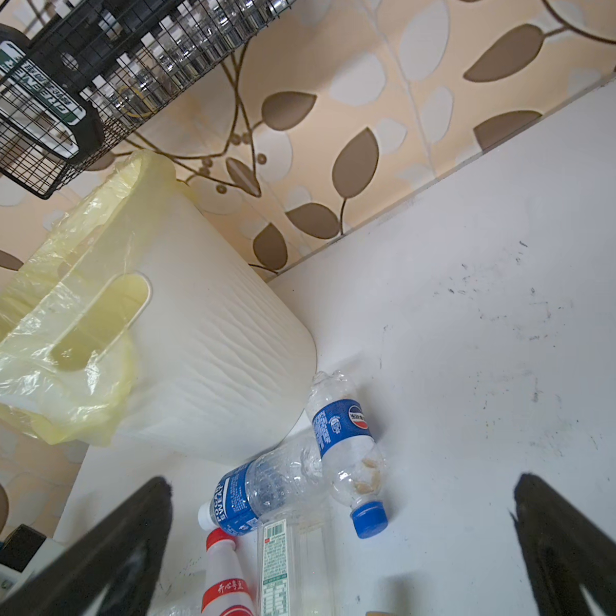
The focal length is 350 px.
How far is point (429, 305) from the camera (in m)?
0.443
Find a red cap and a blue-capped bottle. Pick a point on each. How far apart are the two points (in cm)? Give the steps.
Red cap: pixel (217, 535), depth: about 39.7 cm
Blue-capped bottle: pixel (354, 469), depth: about 33.0 cm
Difference across the image: about 18.5 cm
Depth difference = 39.7 - 33.0 = 6.7 cm
Total distance = sqrt(difference across the image^2 + depth difference^2) = sqrt(18.5^2 + 6.7^2) = 19.7 cm
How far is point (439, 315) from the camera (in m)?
0.428
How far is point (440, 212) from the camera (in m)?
0.520
